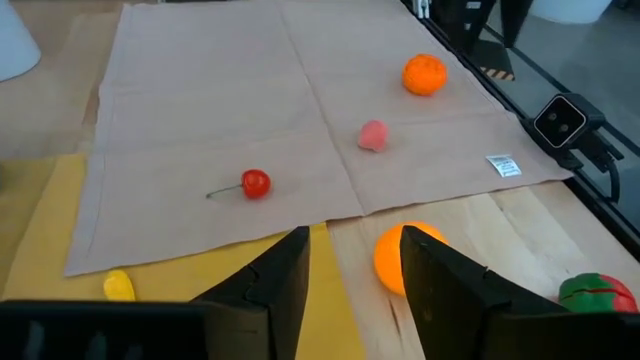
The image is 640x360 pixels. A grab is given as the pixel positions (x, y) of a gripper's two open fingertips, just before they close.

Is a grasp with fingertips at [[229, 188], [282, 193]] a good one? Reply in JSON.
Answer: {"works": true}

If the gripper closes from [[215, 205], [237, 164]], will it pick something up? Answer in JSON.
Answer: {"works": false, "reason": "misses"}

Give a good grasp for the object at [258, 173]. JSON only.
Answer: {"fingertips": [[230, 191], [282, 186]]}

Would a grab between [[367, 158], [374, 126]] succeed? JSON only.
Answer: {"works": true}

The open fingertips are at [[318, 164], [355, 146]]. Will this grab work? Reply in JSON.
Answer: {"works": false, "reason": "misses"}

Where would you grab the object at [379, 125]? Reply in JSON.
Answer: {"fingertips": [[336, 134], [406, 150]]}

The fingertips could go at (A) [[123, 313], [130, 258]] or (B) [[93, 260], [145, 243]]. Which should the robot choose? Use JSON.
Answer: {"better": "A", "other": "misses"}

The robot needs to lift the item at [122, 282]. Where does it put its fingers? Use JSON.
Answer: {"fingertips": [[94, 309], [145, 267]]}

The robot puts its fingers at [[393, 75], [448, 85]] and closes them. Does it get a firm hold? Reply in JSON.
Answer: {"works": true}

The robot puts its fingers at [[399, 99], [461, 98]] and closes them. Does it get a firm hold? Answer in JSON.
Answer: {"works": false, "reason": "misses"}

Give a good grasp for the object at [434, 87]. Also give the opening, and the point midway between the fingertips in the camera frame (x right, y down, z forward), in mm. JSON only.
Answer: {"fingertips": [[393, 75], [450, 92]], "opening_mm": 74, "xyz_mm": [124, -125, 405]}

